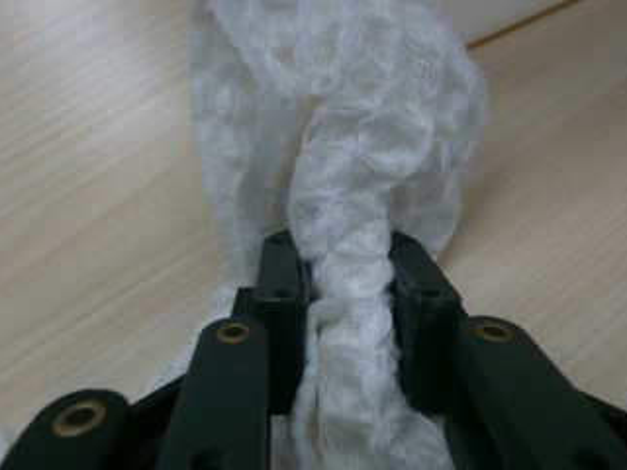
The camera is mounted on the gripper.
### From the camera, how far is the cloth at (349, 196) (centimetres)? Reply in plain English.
Maybe 8.7 centimeters.

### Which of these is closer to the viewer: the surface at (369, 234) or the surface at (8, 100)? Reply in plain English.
The surface at (369, 234) is closer.

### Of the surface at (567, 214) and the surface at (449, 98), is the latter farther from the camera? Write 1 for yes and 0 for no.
0

